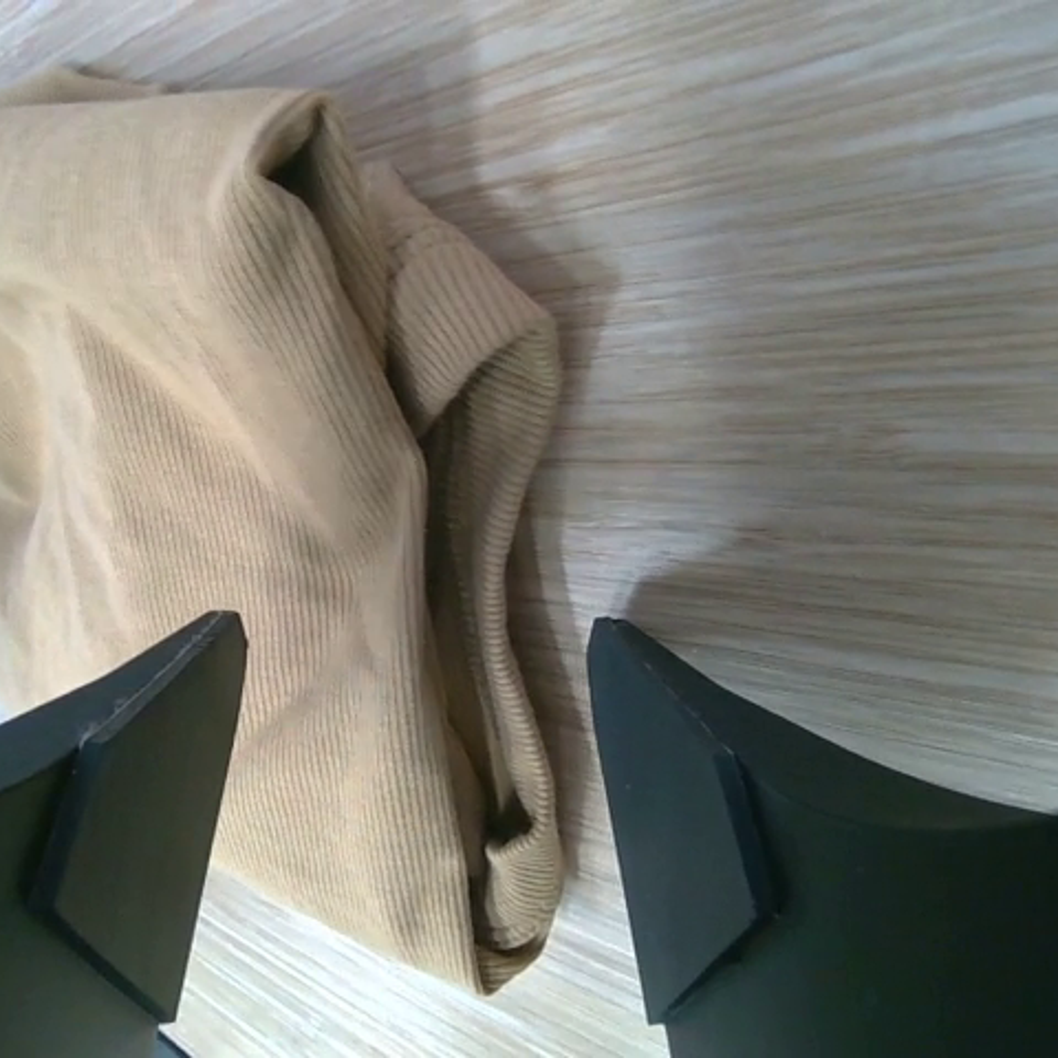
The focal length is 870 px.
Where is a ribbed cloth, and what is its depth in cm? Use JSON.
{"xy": [219, 375], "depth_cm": 13.8}
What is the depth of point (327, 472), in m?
0.138
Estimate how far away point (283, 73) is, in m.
0.155
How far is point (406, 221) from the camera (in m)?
0.132
